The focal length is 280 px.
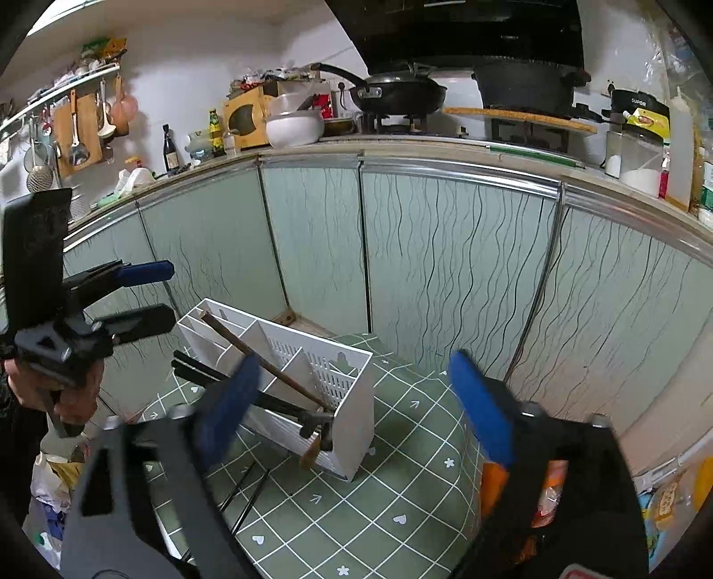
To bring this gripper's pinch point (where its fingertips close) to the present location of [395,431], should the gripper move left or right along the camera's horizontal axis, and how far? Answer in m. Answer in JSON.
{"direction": "right", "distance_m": 0.060}

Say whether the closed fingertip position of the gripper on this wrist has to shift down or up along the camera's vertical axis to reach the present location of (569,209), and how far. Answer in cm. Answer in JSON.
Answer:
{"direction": "up", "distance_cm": 16.4}

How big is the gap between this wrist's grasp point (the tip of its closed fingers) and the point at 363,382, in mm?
121

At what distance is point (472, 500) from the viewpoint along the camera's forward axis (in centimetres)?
25.4

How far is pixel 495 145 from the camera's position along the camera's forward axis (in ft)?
1.51

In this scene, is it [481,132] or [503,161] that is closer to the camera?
[503,161]

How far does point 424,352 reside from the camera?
2.525 feet

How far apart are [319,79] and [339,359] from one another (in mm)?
1315

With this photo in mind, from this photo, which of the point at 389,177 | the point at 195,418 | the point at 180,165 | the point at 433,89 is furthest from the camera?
the point at 180,165

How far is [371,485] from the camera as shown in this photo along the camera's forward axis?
28.3cm

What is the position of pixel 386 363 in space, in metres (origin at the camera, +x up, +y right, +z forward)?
(-0.140, 0.058, 0.470)

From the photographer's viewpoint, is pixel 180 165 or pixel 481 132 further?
pixel 180 165

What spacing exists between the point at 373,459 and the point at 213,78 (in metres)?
1.68

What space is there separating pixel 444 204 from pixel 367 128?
693 millimetres

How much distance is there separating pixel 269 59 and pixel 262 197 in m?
1.06

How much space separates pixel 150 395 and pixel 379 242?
38.85 inches

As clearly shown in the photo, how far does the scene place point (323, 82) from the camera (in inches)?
41.69

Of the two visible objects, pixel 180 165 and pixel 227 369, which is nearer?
pixel 227 369

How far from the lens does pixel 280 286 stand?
114.9cm

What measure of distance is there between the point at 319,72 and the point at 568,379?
167.3cm

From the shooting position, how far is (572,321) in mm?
414

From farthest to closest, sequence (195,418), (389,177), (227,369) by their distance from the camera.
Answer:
(389,177) → (227,369) → (195,418)

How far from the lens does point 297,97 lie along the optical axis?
69.8cm

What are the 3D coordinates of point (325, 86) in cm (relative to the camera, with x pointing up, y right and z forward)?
(96.0, -13.8, 107.0)

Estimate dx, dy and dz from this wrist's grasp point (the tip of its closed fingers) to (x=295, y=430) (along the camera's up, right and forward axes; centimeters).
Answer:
(-9.2, -5.2, 8.5)

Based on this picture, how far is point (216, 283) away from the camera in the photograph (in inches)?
35.50

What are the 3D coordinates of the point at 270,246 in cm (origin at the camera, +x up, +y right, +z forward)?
(15.3, -32.8, 104.5)
